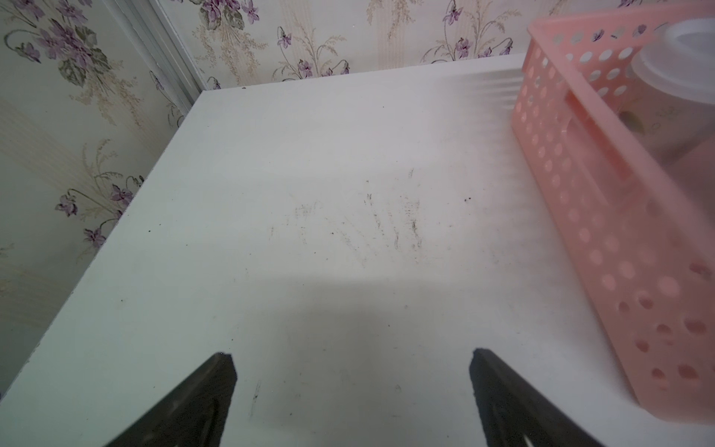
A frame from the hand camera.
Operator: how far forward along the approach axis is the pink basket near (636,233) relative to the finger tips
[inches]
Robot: 1.7 in.
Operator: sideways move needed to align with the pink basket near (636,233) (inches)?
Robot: 5.4 in to the right.
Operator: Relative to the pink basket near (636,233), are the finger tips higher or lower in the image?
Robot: Lower.
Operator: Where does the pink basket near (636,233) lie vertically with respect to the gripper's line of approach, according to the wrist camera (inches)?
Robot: 1.1 in up.
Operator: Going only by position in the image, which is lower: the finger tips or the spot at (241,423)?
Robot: The spot at (241,423).
